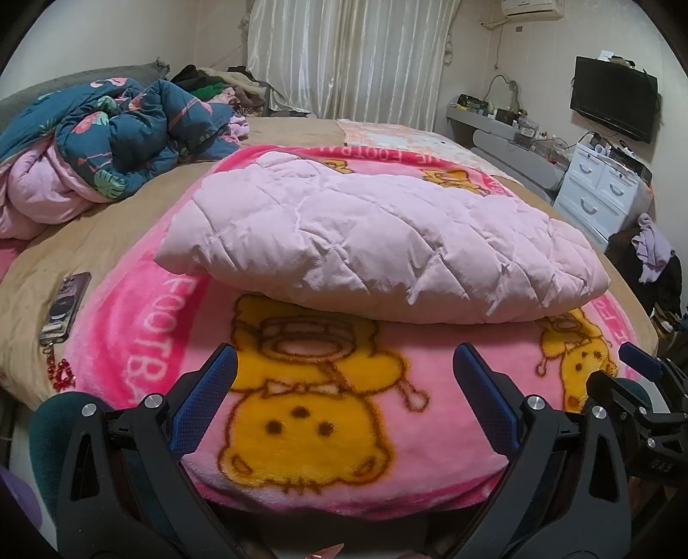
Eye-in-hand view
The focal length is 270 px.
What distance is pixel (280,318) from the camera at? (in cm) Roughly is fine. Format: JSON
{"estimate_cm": 27}
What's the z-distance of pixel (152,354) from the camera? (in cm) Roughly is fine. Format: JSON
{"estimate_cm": 21}
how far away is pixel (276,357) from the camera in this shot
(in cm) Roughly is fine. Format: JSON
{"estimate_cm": 24}
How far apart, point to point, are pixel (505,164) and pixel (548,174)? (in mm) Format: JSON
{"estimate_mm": 499}
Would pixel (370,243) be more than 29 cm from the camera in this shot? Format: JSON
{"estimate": false}
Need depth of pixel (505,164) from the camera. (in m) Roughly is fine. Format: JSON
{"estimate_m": 1.74}
